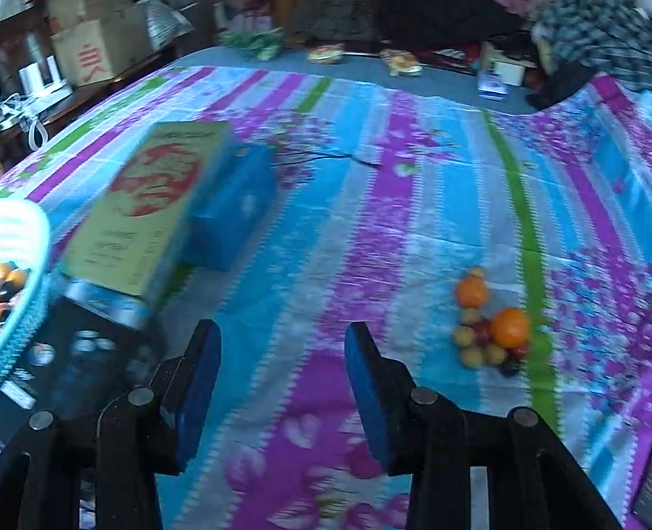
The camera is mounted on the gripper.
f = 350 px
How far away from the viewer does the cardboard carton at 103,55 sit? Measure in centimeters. 114.4 cm
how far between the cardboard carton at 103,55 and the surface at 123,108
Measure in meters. 0.817 m
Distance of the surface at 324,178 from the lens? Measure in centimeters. 55.9 cm
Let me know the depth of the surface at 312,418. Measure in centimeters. 30.0 cm
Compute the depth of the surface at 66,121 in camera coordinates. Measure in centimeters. 106.7 cm
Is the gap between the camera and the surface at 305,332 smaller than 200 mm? nope
